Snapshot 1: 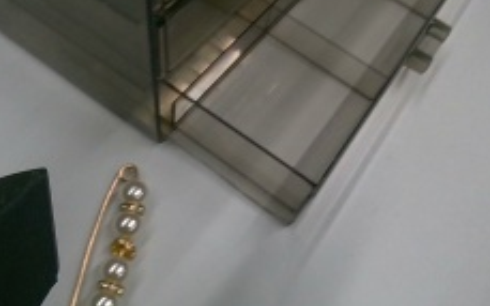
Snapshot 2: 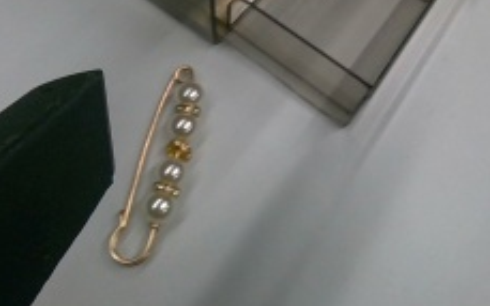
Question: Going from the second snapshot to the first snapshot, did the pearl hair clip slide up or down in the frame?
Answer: down

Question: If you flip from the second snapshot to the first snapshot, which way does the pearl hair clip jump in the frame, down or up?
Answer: down

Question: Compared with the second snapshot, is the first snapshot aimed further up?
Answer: yes

